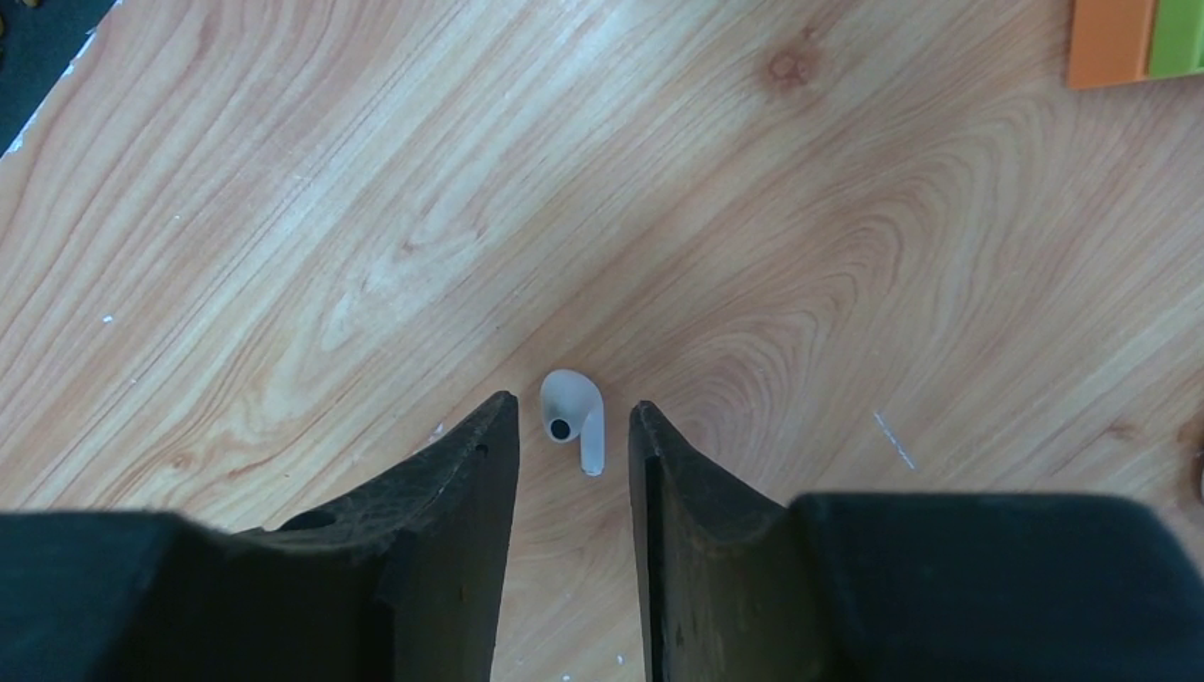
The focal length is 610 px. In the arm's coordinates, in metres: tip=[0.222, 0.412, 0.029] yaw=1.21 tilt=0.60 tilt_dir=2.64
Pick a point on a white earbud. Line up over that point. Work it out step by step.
White earbud: pixel (570, 397)
Where the gripper would land: (570, 397)
Gap right in the picture ≈ 0.000 m
Gap up in the picture ≈ 0.000 m
Picture right, in the arm's axes = (cos(yaw), sin(yaw)) = (cos(1.21), sin(1.21)) = (0.353, 0.936)
Picture up, in the arm's axes = (-sin(yaw), cos(yaw)) = (-0.936, 0.353)
Move = gap right × picture right + gap up × picture up = 0.000 × (0.353, 0.936) + 0.000 × (-0.936, 0.353) = (0.000, 0.000) m
Target = tip + move = (0.222, 0.412) + (0.000, 0.000) = (0.222, 0.412) m
Distance to move = √(0.000² + 0.000²) = 0.000 m
Lined up to begin with (within 0.02 m)? 0.000 < 0.02, so yes
